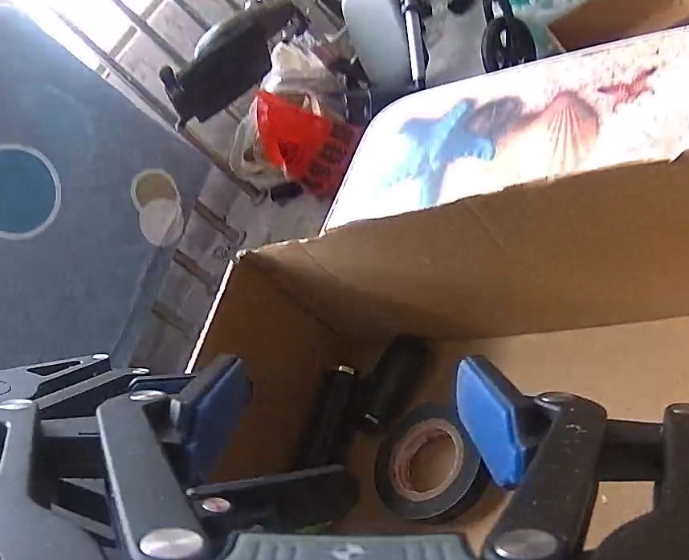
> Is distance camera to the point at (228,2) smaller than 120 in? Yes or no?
yes
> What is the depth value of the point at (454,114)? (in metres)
0.498 m
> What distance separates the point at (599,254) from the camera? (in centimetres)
25.4 cm
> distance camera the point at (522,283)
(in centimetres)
29.4 cm
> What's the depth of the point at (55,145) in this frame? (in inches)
50.6 in
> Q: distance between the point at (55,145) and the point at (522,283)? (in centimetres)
129.6 cm
